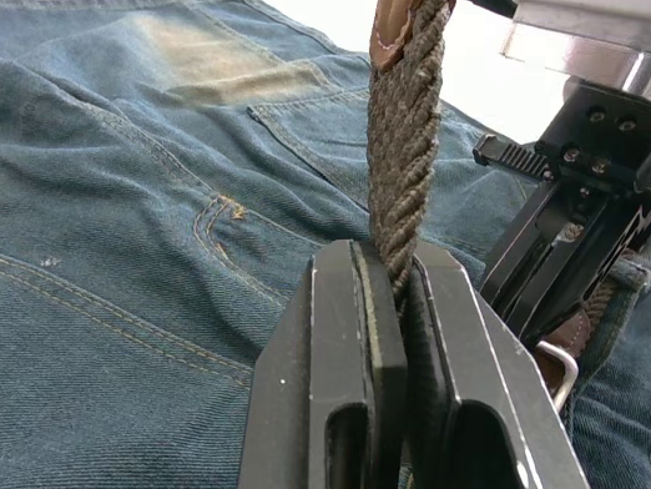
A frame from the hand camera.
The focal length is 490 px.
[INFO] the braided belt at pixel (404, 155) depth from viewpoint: 3.0 inches
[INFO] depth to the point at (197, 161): 10.4 inches
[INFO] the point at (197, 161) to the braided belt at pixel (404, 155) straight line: 8.2 inches
